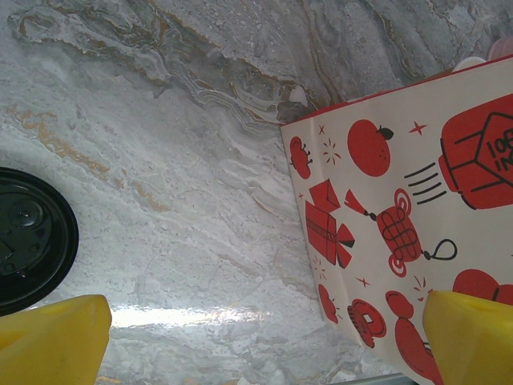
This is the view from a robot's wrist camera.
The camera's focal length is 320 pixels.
sideways alignment to the loose black lid at column 28, row 237 (centimetres): 16 left
the loose black lid at column 28, row 237 forward distance from tips along the gripper's axis (centimetres): 10
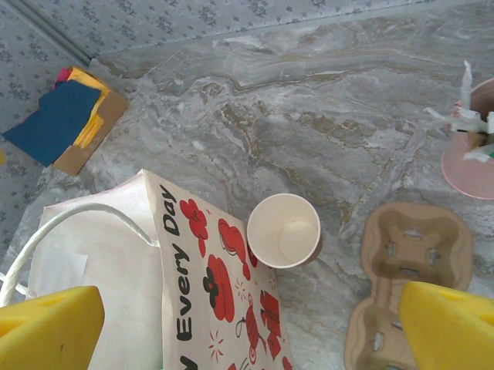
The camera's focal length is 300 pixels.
sideways alignment to the red-and-white paper bag at column 208, row 293 (centimetres): 3 left
the red-and-white paper bag at column 208, row 293 forward distance from tips along the gripper's axis (centimetres): 10
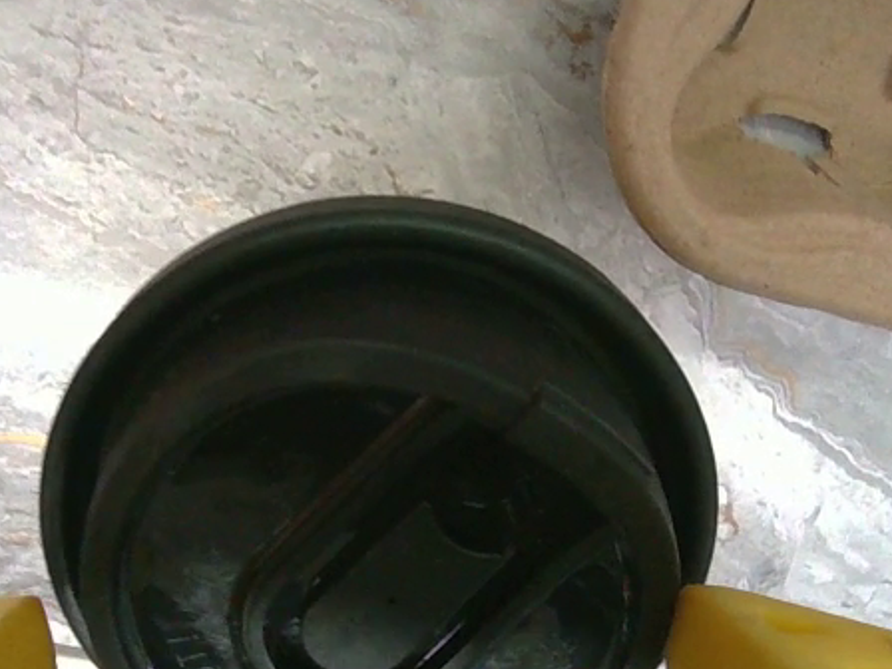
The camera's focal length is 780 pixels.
sideways alignment to the pulp carrier at column 829, row 78 (centimetres): 10 right
the pulp carrier at column 829, row 78 forward distance from tips along the gripper's axis (centimetres): 10
